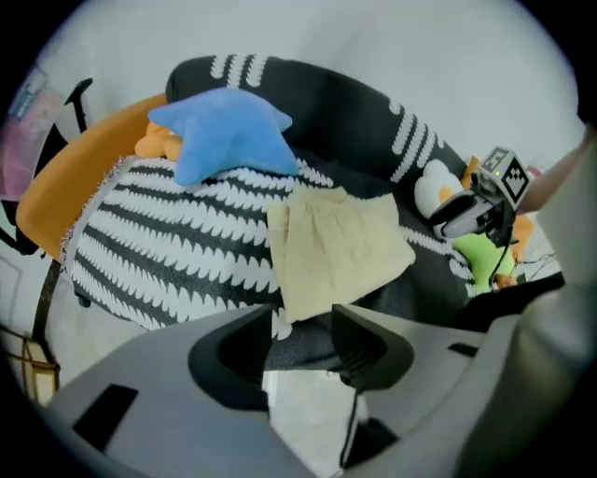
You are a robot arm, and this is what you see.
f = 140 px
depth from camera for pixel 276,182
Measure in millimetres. 286 mm.
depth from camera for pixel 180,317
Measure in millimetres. 126 mm.
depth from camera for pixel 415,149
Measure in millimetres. 385 mm.
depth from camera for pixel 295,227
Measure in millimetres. 214 mm.
